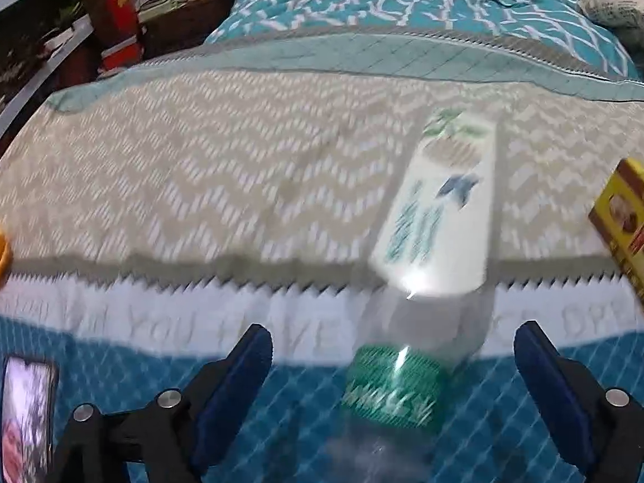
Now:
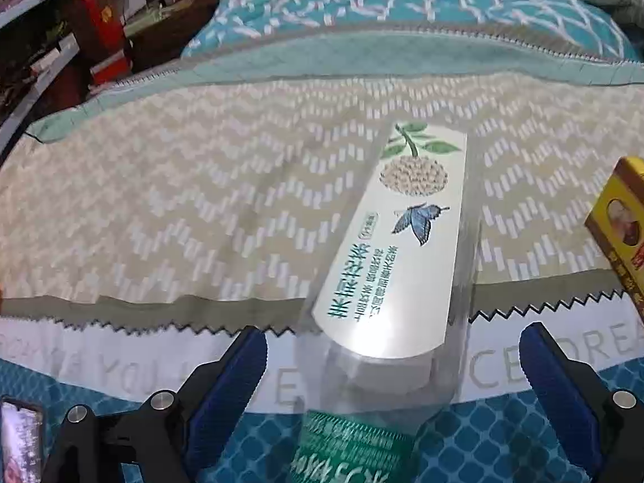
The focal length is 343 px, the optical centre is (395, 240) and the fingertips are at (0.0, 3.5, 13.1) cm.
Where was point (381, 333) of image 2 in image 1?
[432, 274]
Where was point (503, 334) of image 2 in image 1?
[520, 302]
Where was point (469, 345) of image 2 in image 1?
[494, 305]
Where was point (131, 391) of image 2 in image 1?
[163, 344]
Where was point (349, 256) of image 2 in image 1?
[400, 214]
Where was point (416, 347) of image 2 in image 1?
[462, 286]
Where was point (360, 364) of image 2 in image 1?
[411, 303]
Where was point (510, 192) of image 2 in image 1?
[523, 185]
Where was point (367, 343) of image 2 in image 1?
[421, 280]
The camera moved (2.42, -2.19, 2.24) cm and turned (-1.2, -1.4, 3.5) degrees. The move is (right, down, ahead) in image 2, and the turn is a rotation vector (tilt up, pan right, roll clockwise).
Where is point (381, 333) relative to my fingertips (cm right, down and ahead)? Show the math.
In image 1: (432, 274)
Lens distortion: small
Without the rotation = (432, 274) rotated by (1.2, 1.4, -3.5) degrees = (442, 264)
Shift in y = 264 - 333 = -69 px
Pixels from centre = 264 - 240 = 24 px
Depth = (focal length · move down - pixels from centre · move ahead) / shift = (343 · (-2.19) - 24 · 2.24) / (-69) = (-751.17 - 53.76) / (-69) = -804.93 / (-69) = 11.7 cm
Right of the camera = (x - centre x) · depth / focal length = (381 - 395) · 11.7 / 343 = -0.5 cm
Down from the camera = (y - centre y) · depth / focal length = (333 - 240) · 11.7 / 343 = 3.2 cm
Offset = (right, down, depth) - fingertips = (-0.5, 3.2, 11.7) - (0.0, 3.5, 13.1) = (-0.5, -0.3, -1.4) cm
Is that point where the fingertips would close? yes
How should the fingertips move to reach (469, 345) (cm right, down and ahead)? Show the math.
In image 1: (494, 305)
Lens distortion: small
Without the rotation = (494, 305) rotated by (1.2, 1.4, -3.5) degrees = (506, 292)
Shift in y = 292 - 345 = -53 px
Pixels from centre = 292 - 240 = 52 px
Depth = (focal length · move down - pixels from centre · move ahead) / shift = (343 · (-2.19) - 52 · 2.24) / (-53) = (-751.17 - 116.48) / (-53) = -867.65 / (-53) = 16.4 cm
Right of the camera ≈ 3.7 cm
Down from the camera ≈ 5.3 cm
Offset = (right, down, depth) - fingertips = (3.7, 5.3, 16.4) - (0.0, 3.5, 13.1) = (3.7, 1.8, 3.3) cm
Is that point where the fingertips would close? no
